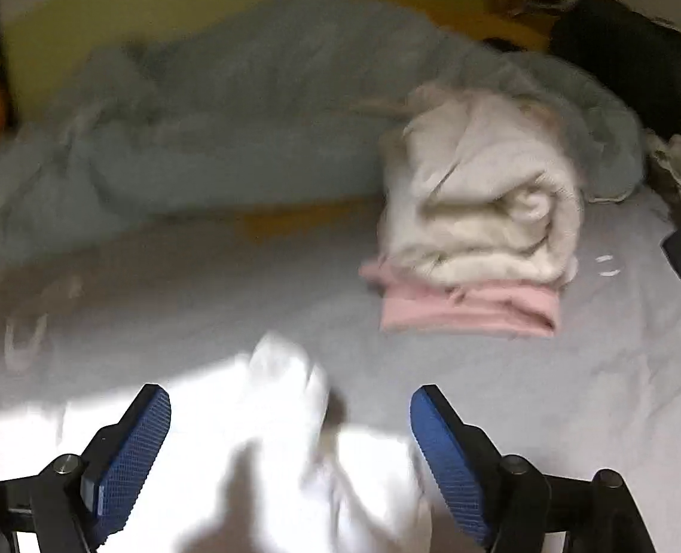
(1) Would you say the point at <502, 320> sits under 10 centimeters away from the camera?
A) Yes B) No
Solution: B
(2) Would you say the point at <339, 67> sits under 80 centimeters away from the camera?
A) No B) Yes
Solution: B
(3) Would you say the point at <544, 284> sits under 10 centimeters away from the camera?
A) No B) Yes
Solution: A
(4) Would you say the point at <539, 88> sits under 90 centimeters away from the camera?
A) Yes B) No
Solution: A
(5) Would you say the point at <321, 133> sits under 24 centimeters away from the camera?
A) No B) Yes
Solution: A
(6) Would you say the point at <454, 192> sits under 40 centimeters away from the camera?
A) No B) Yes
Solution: B
